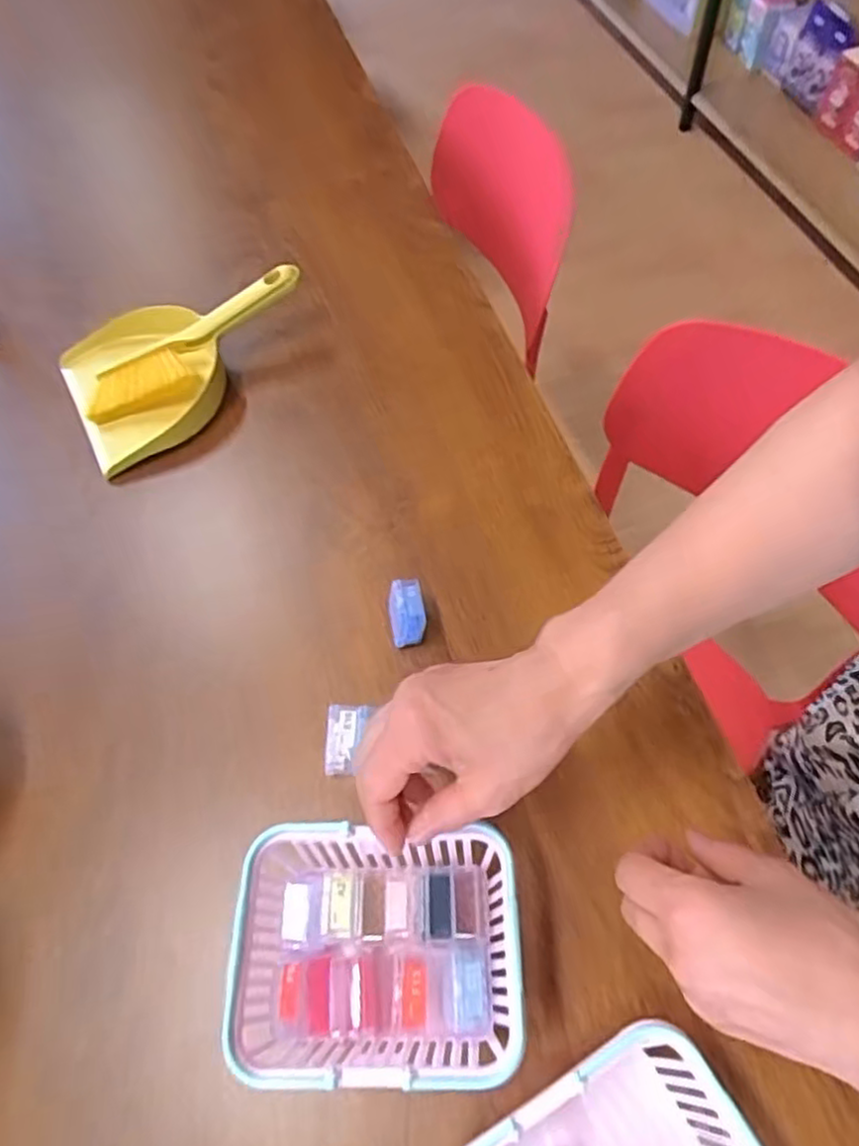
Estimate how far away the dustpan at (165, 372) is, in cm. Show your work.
Edges: (68, 392), (300, 277)
Physical span ≈ 26.3 cm
Apparent span = √((300 − 68)² + (392 − 277)²) = 259 px
Focal length ≈ 690 px
Distance from the camera = focal length × physical span ÷ apparent span = 690 × 26.3 ÷ 259 = 70.1 cm
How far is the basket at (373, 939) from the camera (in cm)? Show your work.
Edges: (229, 956), (522, 956)
Physical span ≈ 17.8 cm
Apparent span = 522 − 229 = 293 px
Distance from the camera = focal length × physical span ÷ apparent span = 690 × 17.8 ÷ 293 = 41.9 cm
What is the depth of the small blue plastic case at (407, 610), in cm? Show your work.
Edges: (401, 579), (412, 647)
Physical span ≈ 5.6 cm
Apparent span = √((412 − 401)² + (647 − 579)²) = 69 px
Distance from the camera = focal length × physical span ÷ apparent span = 690 × 5.6 ÷ 69 = 56.0 cm
